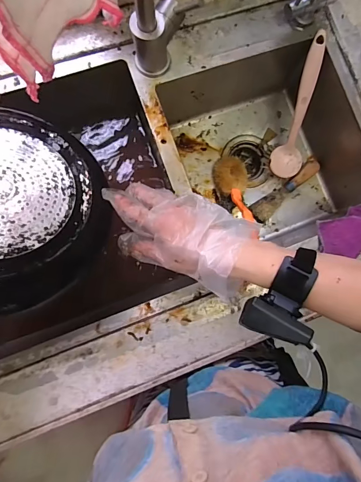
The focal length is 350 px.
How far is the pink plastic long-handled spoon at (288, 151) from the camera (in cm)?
65.2
